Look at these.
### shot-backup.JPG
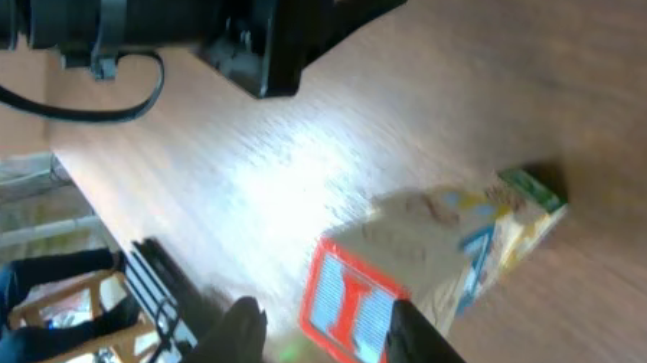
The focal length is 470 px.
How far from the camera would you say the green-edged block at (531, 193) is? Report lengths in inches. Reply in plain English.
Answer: From the viewpoint of this photo, the green-edged block at (531, 193) is 8.3 inches away.
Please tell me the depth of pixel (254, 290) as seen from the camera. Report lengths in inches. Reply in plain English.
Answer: From where the picture was taken, pixel (254, 290) is about 15.8 inches away.
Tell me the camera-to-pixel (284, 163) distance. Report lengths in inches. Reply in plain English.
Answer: From the viewpoint of this photo, pixel (284, 163) is 13.9 inches away.
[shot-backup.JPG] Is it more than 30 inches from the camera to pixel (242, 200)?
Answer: No
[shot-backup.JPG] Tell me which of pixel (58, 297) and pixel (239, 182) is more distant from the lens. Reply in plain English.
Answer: Measured from the camera, the farther of pixel (58, 297) and pixel (239, 182) is pixel (58, 297).
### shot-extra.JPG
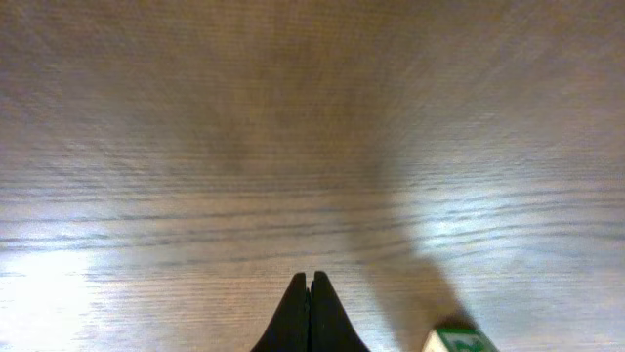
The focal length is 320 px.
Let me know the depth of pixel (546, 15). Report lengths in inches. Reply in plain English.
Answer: The distance from the camera to pixel (546, 15) is 4.6 inches.
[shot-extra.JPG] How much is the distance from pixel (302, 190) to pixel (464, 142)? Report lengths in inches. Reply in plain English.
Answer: As the crow flies, pixel (302, 190) to pixel (464, 142) is 2.7 inches.
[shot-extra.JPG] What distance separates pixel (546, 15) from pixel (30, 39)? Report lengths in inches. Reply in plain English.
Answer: In the real scene, pixel (546, 15) and pixel (30, 39) are separated by 6.9 inches, point to point.
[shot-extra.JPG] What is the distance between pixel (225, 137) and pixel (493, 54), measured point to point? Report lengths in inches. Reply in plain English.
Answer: A straight line from pixel (225, 137) to pixel (493, 54) would be 4.1 inches long.
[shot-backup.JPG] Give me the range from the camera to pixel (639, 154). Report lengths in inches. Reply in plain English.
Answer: Relative to the camera, pixel (639, 154) sits at a depth of 7.8 inches.
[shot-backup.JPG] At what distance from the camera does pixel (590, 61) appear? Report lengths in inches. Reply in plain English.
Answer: Pixel (590, 61) appears at a camera distance of 8.0 inches.
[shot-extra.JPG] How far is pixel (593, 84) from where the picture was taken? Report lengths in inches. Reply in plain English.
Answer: Relative to the camera, pixel (593, 84) sits at a depth of 5.1 inches.
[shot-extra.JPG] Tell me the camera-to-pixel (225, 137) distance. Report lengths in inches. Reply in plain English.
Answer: Pixel (225, 137) has a depth from the camera of 4.5 inches.
